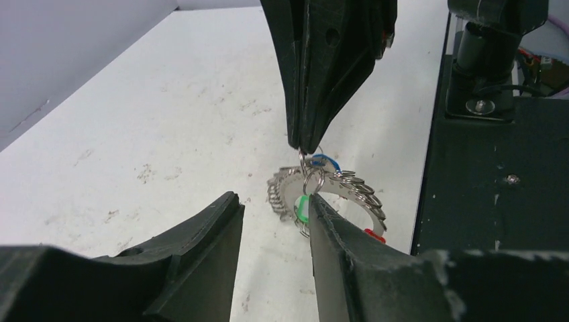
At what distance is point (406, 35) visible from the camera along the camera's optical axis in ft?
1.605

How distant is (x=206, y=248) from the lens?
87 millimetres

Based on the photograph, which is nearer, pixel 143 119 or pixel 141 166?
pixel 141 166

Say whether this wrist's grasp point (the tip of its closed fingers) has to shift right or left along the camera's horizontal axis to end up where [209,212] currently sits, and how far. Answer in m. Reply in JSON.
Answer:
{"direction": "left", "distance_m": 0.023}

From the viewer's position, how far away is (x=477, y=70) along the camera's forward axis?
36.4cm

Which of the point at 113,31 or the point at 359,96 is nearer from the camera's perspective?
the point at 359,96

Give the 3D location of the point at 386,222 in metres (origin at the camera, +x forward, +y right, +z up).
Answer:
(0.286, 0.103, -0.057)

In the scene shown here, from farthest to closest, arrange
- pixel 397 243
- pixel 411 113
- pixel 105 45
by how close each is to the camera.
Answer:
pixel 105 45 → pixel 411 113 → pixel 397 243

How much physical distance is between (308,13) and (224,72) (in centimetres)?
41.7

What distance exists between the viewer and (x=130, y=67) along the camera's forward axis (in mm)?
641

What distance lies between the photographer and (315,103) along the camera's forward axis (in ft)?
0.585

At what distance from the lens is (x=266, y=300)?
0.866 feet

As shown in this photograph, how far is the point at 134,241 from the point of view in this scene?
1.104ft

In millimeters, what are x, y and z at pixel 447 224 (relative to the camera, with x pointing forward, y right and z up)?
(272, 156, -56)

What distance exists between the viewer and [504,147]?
1.019 feet

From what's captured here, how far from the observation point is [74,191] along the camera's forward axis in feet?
1.365

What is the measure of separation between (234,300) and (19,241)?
0.320m

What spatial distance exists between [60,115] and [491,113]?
730 millimetres

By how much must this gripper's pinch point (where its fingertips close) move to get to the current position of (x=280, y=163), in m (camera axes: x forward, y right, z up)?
(0.217, 0.002, 0.018)

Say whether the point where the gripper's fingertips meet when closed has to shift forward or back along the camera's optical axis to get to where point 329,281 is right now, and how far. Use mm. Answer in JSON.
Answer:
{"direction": "back", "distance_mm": 70}

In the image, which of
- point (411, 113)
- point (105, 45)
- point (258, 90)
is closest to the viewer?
point (411, 113)

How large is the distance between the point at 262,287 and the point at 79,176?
34.7cm

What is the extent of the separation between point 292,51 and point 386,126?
0.236 metres

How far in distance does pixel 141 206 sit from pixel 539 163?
450mm

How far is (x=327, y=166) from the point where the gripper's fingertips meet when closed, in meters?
0.062

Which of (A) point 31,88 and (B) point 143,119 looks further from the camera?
(A) point 31,88

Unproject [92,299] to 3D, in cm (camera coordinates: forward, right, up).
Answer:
(4.2, -2.8, -2.0)
